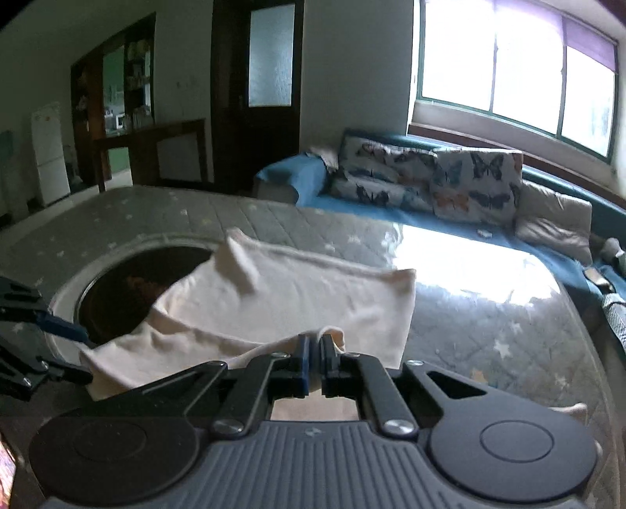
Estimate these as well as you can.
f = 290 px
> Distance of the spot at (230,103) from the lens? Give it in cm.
Maybe 226.0 centimetres.
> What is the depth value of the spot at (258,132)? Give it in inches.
It's roughly 90.3 inches from the lens.
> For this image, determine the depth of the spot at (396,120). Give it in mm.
Depth: 1699 millimetres.
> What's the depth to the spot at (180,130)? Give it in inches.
I'd estimate 78.6 inches.
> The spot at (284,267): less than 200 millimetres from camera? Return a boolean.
False
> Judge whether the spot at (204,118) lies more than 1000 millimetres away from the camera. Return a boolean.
True
